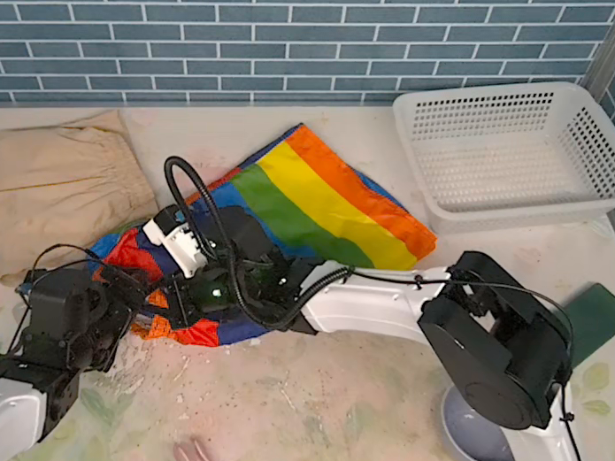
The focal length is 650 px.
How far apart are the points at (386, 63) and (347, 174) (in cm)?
23.5
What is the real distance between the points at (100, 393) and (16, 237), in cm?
28.3
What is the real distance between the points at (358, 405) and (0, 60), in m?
0.860
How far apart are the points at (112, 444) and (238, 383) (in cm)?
18.2
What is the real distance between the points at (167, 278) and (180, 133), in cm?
42.9
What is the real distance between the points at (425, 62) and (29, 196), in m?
0.742
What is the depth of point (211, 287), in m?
0.800
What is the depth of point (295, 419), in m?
0.869
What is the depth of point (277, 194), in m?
1.104
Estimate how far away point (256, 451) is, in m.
0.844
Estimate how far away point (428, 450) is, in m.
0.852
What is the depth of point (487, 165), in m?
1.155
